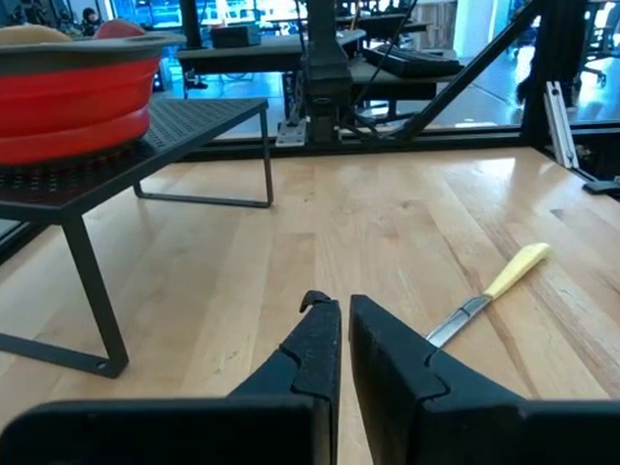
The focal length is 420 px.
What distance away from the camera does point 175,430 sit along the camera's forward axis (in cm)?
3.5

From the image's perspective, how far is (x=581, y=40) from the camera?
66.4 cm

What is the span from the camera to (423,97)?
111.0 centimetres

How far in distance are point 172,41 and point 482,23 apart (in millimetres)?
5252

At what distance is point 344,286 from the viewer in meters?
0.389

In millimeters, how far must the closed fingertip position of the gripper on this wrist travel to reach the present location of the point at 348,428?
177

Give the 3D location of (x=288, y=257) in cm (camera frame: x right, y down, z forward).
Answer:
(-2.3, 2.7, 43.9)

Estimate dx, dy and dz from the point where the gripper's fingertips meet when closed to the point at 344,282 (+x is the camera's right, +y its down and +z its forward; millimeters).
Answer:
(24, 27, 286)

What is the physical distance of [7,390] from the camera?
11.49 inches

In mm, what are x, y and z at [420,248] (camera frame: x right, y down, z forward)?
(116, 17, 442)

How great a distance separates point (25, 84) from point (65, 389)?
205 mm

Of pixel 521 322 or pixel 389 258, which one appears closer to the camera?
pixel 521 322

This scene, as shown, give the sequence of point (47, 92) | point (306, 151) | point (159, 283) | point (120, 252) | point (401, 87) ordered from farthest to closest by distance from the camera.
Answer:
point (401, 87), point (306, 151), point (120, 252), point (159, 283), point (47, 92)

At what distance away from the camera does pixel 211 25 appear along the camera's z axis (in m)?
1.251

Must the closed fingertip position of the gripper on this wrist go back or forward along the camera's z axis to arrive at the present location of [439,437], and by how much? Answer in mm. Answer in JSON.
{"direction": "back", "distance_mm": 57}

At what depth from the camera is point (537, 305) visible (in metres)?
0.350

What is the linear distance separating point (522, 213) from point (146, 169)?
1.389 ft

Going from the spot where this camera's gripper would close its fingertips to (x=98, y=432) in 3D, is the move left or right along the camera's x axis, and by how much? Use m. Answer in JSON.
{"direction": "left", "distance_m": 0.026}

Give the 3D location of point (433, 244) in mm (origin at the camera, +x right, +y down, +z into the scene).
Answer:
(132, 13, 449)

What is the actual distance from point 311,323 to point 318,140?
2.262 feet

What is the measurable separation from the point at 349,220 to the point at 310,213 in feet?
0.171

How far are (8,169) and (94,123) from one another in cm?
6.9

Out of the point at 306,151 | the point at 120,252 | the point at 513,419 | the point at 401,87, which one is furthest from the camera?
the point at 401,87

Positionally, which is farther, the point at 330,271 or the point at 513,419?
the point at 330,271

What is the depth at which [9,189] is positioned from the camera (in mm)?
265

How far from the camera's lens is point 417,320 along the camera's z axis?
341mm

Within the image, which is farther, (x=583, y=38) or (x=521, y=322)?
(x=583, y=38)
